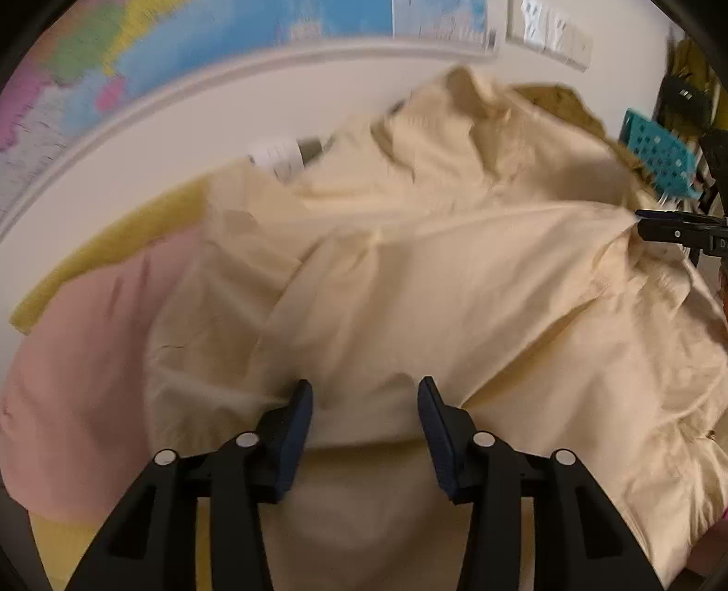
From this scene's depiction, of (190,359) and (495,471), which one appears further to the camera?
(190,359)

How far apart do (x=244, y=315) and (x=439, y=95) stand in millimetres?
269

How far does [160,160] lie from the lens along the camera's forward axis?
19.9 centimetres

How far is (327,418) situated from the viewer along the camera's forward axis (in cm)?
10.2

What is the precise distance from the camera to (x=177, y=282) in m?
0.150

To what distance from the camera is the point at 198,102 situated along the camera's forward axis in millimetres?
180

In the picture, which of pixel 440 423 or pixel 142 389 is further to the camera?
pixel 142 389

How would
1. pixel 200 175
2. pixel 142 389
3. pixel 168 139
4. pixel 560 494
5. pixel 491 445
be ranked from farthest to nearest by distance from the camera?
1. pixel 200 175
2. pixel 168 139
3. pixel 142 389
4. pixel 491 445
5. pixel 560 494

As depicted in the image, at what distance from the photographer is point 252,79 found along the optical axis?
19.0 cm

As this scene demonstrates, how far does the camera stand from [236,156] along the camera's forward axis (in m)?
0.238

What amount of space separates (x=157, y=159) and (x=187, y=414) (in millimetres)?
242

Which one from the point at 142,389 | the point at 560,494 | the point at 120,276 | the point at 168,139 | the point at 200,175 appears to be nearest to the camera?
the point at 560,494

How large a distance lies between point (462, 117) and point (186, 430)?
315mm

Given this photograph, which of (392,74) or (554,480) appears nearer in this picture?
(554,480)

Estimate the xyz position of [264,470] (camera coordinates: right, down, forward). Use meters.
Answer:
(-0.026, 0.045, 0.061)

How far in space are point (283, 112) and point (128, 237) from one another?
0.201m

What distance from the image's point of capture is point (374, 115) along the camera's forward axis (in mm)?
267

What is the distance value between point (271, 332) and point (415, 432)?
2.76 inches

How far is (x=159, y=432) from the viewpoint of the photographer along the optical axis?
3.57 inches

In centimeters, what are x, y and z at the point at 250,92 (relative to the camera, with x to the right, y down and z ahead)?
(-10.4, -19.0, 19.8)

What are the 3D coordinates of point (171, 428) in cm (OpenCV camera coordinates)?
(-8.4, 5.7, 9.3)

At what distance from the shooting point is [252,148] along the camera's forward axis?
0.241m

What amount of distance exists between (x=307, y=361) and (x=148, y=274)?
0.140 meters
